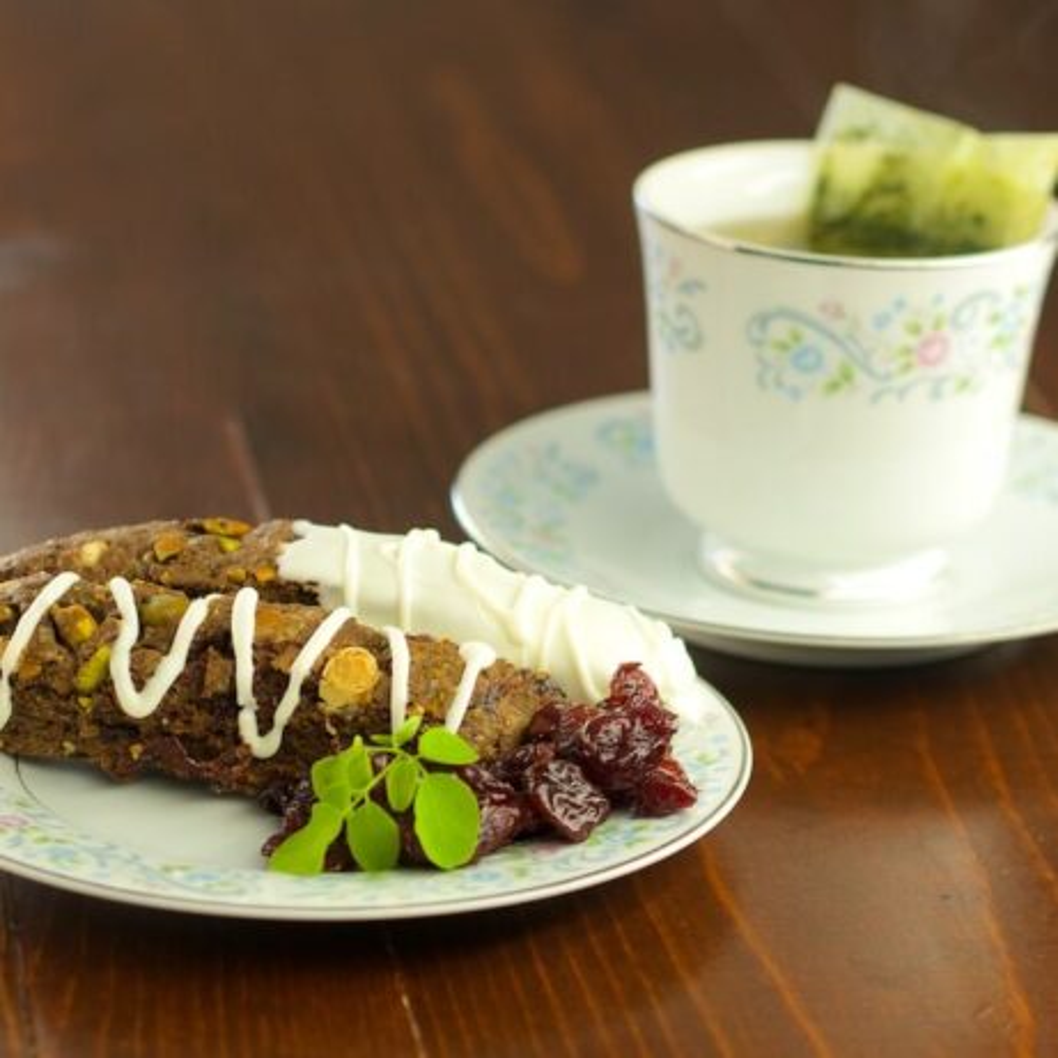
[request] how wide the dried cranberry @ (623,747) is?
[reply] 0.5 inches
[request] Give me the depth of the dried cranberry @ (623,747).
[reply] 22.4 inches
